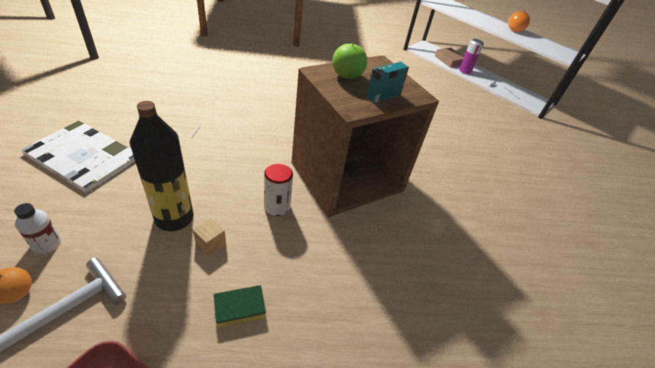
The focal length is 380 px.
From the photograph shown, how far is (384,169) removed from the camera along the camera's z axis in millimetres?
1075

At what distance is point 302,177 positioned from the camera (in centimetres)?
102.9

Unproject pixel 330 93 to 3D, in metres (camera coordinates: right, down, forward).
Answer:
(0.005, -0.196, 0.809)

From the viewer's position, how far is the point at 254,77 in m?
1.369

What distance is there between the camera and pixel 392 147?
1013 millimetres

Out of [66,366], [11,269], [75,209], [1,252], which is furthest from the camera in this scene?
[75,209]

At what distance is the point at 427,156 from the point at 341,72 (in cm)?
47.0

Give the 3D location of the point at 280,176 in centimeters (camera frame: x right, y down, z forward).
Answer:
(-10.7, -1.7, 85.6)

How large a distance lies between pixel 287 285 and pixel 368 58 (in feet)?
1.904

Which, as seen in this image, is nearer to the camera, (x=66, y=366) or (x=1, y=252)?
(x=66, y=366)

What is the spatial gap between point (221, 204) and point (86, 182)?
32.5cm

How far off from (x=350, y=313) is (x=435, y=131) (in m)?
0.741

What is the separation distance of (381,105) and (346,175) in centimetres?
28.6

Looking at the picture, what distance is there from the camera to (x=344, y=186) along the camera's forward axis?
1008 millimetres

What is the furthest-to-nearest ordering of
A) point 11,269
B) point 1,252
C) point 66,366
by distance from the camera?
1. point 1,252
2. point 11,269
3. point 66,366

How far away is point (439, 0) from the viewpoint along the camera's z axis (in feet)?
5.176

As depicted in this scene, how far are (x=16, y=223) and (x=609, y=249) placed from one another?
1.372 meters

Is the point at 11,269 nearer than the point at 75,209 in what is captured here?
Yes

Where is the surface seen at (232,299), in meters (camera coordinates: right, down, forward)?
(-0.187, 0.227, 0.737)

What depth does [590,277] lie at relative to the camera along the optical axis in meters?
0.916

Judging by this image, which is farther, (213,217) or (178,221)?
(213,217)

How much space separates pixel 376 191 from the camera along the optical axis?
100.9 cm

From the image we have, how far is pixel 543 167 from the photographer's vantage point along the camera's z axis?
120.5 centimetres
